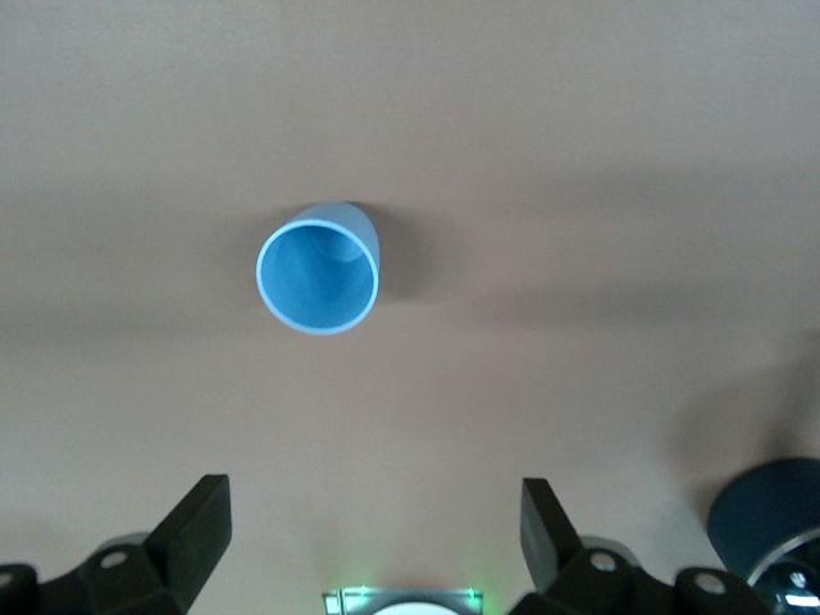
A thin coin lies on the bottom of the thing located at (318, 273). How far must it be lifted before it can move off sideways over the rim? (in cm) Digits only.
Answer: 10.0
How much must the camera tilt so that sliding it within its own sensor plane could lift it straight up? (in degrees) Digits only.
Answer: 65
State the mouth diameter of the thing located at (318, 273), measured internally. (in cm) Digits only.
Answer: 7.4
